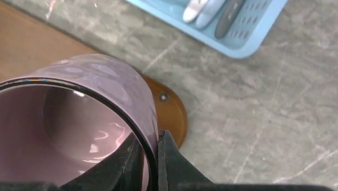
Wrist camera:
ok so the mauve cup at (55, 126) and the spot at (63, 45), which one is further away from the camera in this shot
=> The spot at (63, 45).
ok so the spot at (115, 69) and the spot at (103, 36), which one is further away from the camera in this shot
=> The spot at (103, 36).
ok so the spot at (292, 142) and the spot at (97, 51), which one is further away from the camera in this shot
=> The spot at (292, 142).
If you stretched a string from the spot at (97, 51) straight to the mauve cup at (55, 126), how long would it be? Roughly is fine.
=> 14 centimetres.
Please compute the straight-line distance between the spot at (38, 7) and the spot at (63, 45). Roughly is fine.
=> 6 centimetres.
